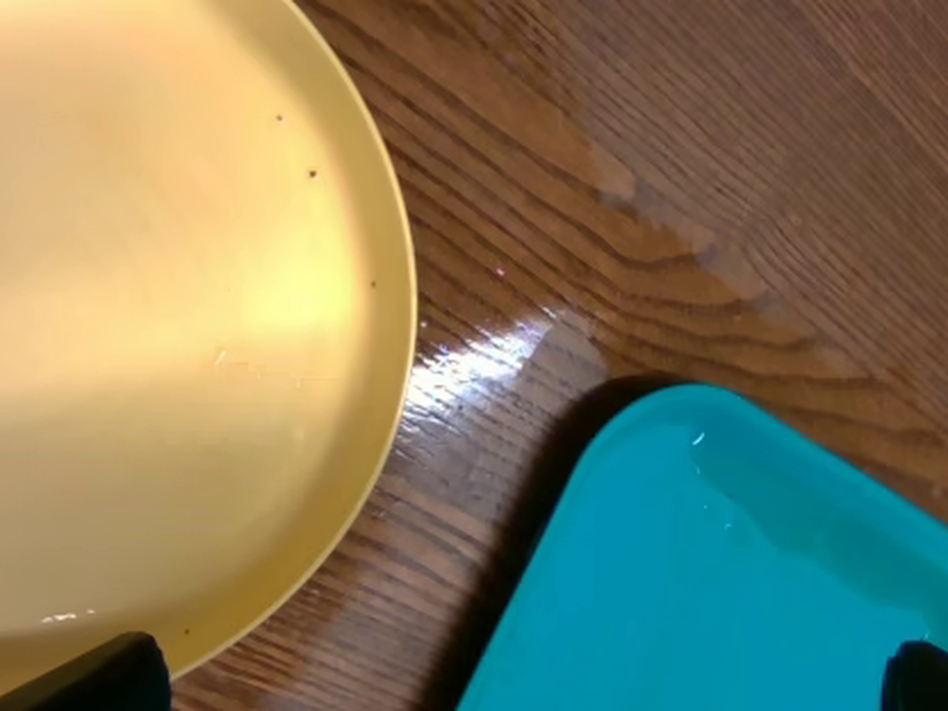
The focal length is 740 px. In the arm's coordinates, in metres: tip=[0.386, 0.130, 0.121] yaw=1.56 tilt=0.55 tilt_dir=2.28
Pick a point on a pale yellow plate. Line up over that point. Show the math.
Pale yellow plate: pixel (44, 320)
Going straight down, the gripper lands at: (355, 506)
Error right in the image ≈ -0.070 m
Error up in the image ≈ 0.046 m
Image right, in the arm's axes = (cos(yaw), sin(yaw)) = (cos(1.56), sin(1.56)) = (0.011, 1.000)
Image up, in the arm's axes = (-sin(yaw), cos(yaw)) = (-1.000, 0.011)
Move = error right × image right + error up × image up = -0.070 × (0.011, 1.000) + 0.046 × (-1.000, 0.011) = (-0.047, -0.069) m
New position = tip + move = (0.386, 0.130) + (-0.047, -0.069) = (0.339, 0.061) m
Length of the move = √((-0.047)² + (-0.069)²) = 0.083 m
Lined up to begin with (within 0.02 m)? 0.083 ≥ 0.02, so no
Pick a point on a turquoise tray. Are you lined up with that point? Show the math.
Turquoise tray: pixel (773, 639)
Going straight down, the gripper lands at: (355, 506)
Error right in the image ≈ 0.166 m
Error up in the image ≈ -0.073 m
Image right, in the arm's axes = (cos(yaw), sin(yaw)) = (cos(1.56), sin(1.56)) = (0.011, 1.000)
Image up, in the arm's axes = (-sin(yaw), cos(yaw)) = (-1.000, 0.011)
Move = error right × image right + error up × image up = 0.166 × (0.011, 1.000) + (-0.073) × (-1.000, 0.011) = (0.075, 0.165) m
New position = tip + move = (0.386, 0.130) + (0.075, 0.165) = (0.461, 0.295) m
Length of the move = √(0.075² + 0.165²) = 0.181 m
Lined up (within 0.02 m)? 0.181 ≥ 0.02, so no
